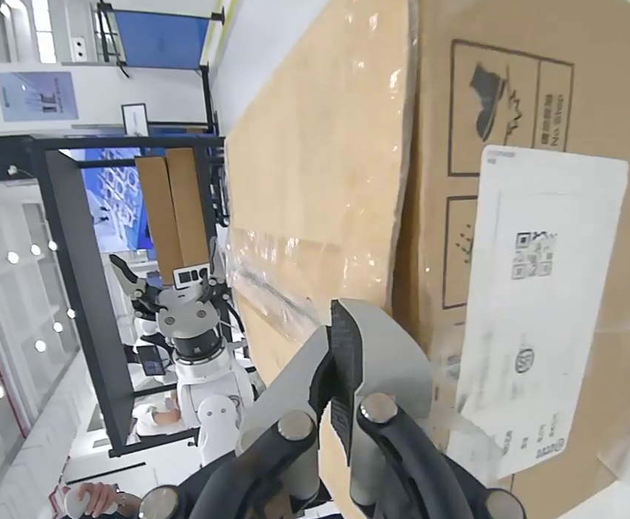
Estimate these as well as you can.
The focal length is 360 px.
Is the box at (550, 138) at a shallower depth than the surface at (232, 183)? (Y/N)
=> Y.
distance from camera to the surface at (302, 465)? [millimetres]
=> 75 mm.
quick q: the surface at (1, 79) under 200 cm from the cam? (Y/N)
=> N.
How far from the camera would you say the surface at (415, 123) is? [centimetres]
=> 9.7 cm.
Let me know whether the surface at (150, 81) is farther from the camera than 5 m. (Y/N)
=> N.
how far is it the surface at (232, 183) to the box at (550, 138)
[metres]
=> 0.273 m.
